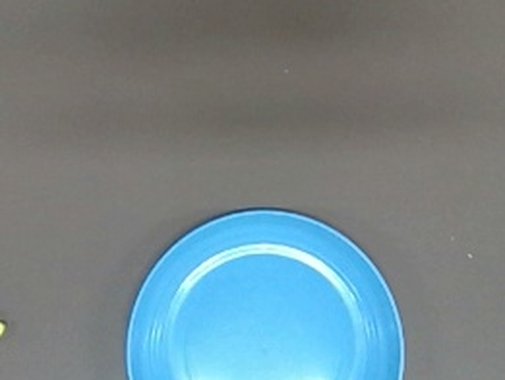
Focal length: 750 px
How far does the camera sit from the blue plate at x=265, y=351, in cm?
About 55.4 cm.
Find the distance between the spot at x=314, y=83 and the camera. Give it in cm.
About 59.6 cm.
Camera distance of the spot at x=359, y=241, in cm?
About 57.6 cm.
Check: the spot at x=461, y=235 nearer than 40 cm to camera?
No.
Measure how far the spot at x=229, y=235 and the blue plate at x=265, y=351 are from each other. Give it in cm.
About 8.9 cm.
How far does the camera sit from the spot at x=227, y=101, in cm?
About 59.2 cm.
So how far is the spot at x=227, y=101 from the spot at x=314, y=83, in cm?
About 7.1 cm.
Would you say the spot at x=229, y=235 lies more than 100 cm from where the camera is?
No.
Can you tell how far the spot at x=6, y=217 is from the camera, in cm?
About 57.3 cm.
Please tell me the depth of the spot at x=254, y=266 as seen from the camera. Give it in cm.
About 56.5 cm.
